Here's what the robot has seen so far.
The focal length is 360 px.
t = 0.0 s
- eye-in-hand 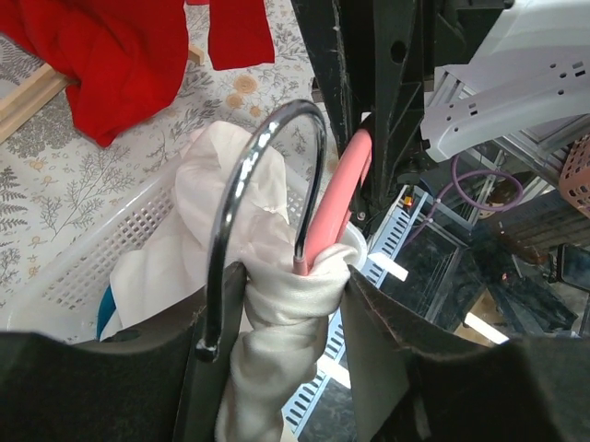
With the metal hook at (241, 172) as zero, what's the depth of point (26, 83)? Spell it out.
forty-one centimetres

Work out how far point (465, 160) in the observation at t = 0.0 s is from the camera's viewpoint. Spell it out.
seventy-two centimetres

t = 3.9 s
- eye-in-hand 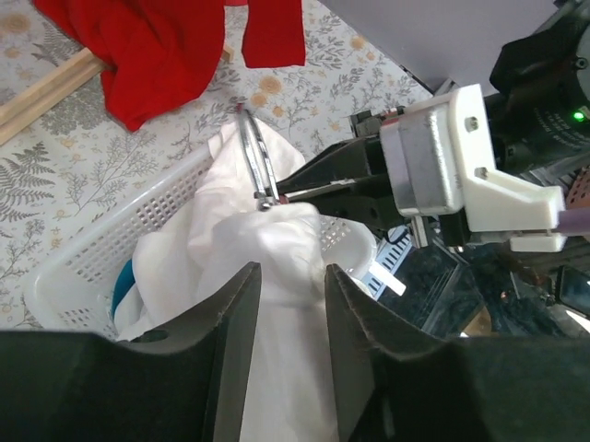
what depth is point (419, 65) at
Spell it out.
seventy-eight centimetres

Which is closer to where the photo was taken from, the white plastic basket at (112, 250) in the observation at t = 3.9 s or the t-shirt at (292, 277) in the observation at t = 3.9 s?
the t-shirt

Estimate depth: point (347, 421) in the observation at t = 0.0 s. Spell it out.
forty-nine centimetres

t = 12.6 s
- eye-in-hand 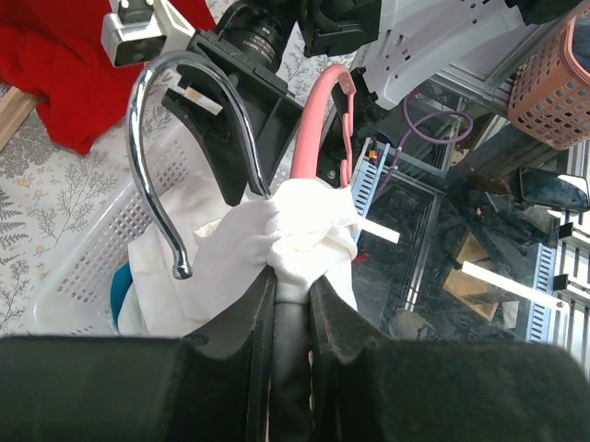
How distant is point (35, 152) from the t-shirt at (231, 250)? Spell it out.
fifty-seven centimetres

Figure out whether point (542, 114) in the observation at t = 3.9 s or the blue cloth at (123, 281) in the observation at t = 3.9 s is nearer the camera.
point (542, 114) in the observation at t = 3.9 s

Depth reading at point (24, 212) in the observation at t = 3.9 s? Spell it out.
forty-eight centimetres

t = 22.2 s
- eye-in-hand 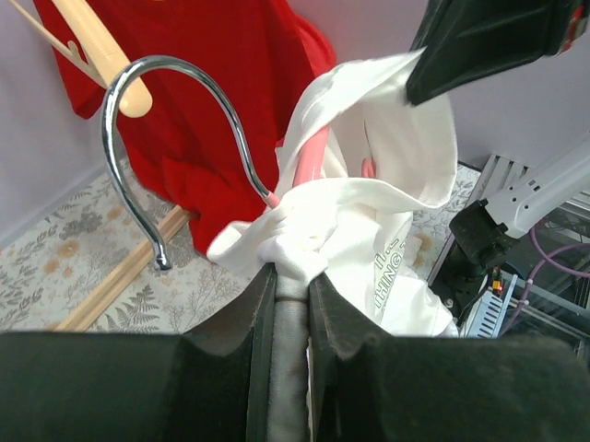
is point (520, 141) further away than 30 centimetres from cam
yep

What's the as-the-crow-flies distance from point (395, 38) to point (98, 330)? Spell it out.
eighty centimetres

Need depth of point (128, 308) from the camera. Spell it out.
sixty-one centimetres

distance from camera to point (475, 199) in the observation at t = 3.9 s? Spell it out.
fourteen centimetres

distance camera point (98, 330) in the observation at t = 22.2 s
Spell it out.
fifty-nine centimetres

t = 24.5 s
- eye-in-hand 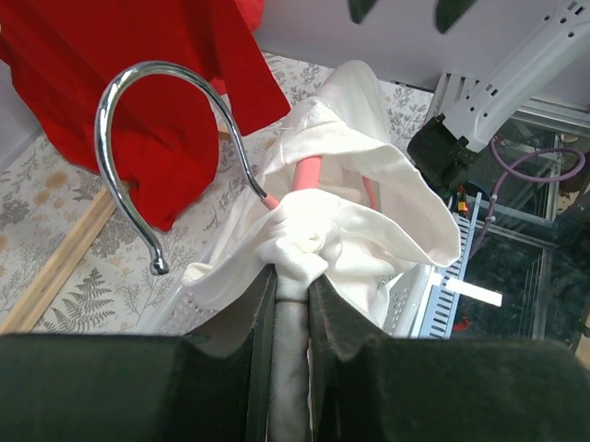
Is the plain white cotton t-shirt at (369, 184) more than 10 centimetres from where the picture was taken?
yep

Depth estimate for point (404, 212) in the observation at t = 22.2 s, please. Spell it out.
twenty-one centimetres

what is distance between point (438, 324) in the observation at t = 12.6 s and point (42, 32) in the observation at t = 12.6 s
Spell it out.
seventy-eight centimetres

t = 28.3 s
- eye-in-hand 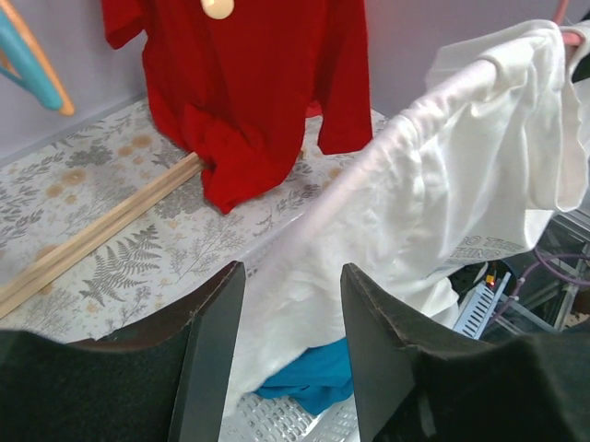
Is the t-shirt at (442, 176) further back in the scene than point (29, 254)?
nope

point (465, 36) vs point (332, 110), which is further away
point (465, 36)

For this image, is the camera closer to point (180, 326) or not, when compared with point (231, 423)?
yep

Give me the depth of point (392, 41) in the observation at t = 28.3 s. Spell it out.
eighty-three centimetres

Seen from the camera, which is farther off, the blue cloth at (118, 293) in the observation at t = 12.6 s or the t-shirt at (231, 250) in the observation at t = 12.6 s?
the blue cloth

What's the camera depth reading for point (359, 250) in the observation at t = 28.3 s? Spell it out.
twenty centimetres

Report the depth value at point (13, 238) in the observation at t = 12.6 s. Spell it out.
fifty-one centimetres

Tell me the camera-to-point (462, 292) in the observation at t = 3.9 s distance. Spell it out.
one hundred twenty centimetres

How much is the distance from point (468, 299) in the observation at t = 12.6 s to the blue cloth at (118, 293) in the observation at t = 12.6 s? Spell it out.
fifty-six centimetres

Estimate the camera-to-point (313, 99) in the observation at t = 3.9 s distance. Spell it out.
sixty-six centimetres

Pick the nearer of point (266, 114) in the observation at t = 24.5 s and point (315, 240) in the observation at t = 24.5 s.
point (315, 240) in the observation at t = 24.5 s

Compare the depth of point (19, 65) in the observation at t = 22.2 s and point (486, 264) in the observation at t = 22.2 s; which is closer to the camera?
point (486, 264) in the observation at t = 22.2 s

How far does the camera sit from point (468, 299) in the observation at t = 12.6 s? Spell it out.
sixty-two centimetres

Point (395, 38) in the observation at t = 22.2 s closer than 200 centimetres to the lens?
yep

